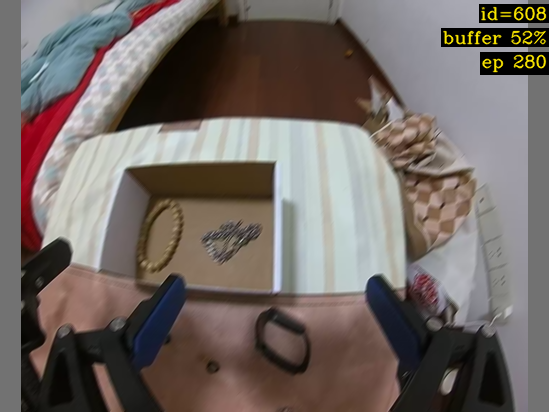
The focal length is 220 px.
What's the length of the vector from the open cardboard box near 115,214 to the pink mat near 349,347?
11.4 inches
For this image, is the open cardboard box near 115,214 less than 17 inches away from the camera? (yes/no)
yes
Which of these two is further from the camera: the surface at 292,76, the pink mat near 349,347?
the surface at 292,76
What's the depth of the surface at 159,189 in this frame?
9.8 inches
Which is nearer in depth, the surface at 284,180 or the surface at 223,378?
the surface at 223,378
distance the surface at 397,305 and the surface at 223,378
8.2 inches
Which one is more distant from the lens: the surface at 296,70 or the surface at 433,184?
the surface at 296,70
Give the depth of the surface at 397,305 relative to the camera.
2.9 inches
